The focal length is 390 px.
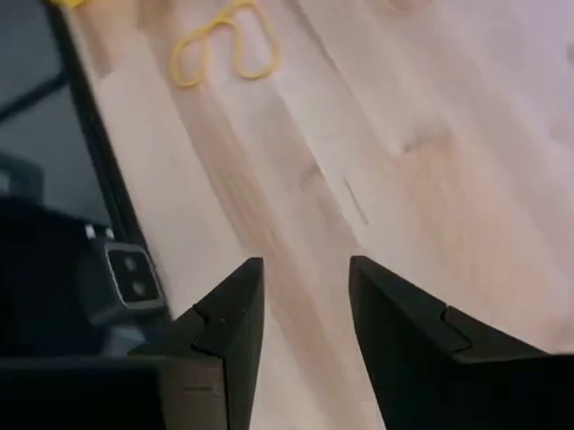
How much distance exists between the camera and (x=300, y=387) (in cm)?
25.1

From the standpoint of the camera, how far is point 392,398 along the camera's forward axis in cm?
8.1

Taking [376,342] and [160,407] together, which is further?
[376,342]

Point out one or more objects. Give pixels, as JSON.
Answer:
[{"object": "tan rubber band", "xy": [221, 20]}]

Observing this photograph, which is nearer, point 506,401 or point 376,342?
point 506,401

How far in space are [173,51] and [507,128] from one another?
260 mm

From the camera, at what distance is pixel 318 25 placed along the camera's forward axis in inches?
11.73

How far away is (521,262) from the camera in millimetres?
239

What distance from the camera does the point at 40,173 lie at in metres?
0.33

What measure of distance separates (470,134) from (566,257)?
0.10 m

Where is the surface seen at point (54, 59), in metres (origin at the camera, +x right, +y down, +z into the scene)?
(-0.213, -0.143, 0.346)

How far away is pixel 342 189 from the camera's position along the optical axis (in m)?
0.27

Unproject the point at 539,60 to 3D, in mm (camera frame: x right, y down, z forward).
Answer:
(169, -103, 260)

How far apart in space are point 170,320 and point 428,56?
0.861 feet

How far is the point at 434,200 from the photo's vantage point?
257mm

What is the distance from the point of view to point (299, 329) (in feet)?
0.85

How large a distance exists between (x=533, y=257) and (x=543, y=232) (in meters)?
0.02

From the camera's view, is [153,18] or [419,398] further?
[153,18]
